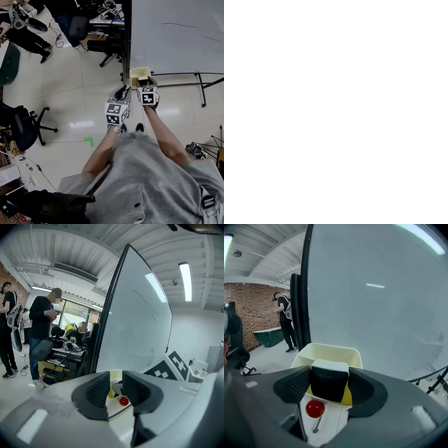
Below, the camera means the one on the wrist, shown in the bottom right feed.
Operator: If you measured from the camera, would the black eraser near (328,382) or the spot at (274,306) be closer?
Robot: I'd say the black eraser near (328,382).
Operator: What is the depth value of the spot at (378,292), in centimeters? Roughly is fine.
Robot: 9cm or so.
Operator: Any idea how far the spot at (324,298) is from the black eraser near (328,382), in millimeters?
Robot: My estimate is 139mm.
